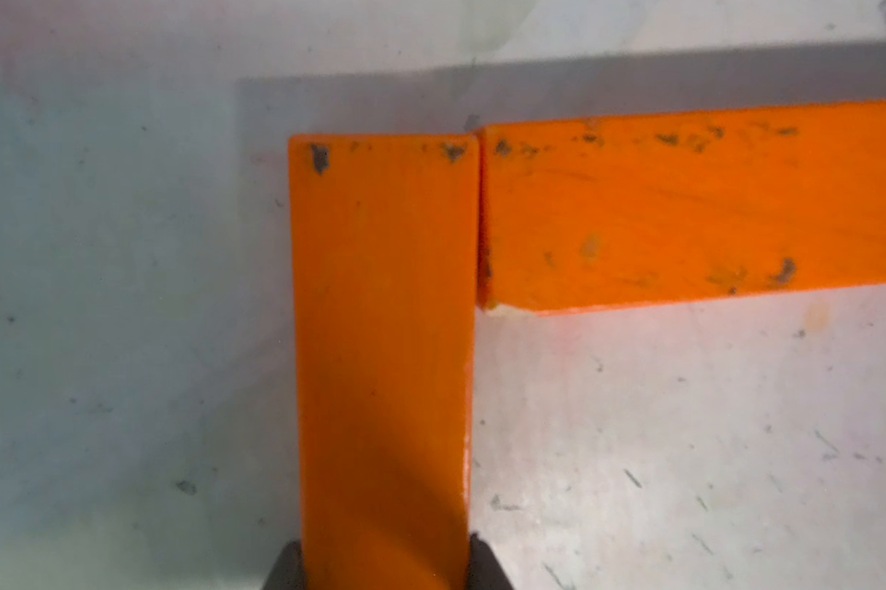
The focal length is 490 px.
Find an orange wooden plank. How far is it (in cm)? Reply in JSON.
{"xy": [762, 199], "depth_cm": 7.7}
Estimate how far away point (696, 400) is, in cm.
9.7
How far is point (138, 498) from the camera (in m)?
0.09
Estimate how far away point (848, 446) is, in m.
0.10
